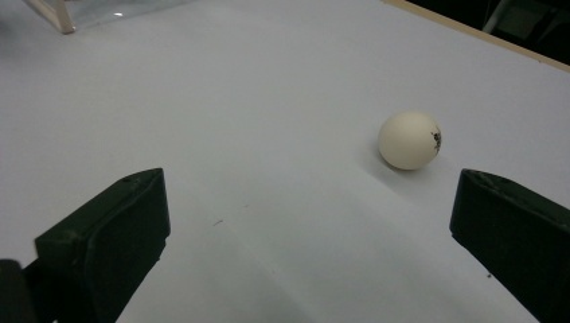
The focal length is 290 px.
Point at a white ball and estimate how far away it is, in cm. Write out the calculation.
Pixel: (410, 132)
Opposite edges: (410, 112), (410, 168)
Apparent size = 168 - 112 = 56 px
Real size ~ 3.6 cm
Depth = focal length * real size / apparent size = 290 * 3.6 / 56 = 18.6 cm
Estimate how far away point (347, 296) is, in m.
0.14
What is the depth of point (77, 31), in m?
0.29
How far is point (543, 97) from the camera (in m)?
0.28
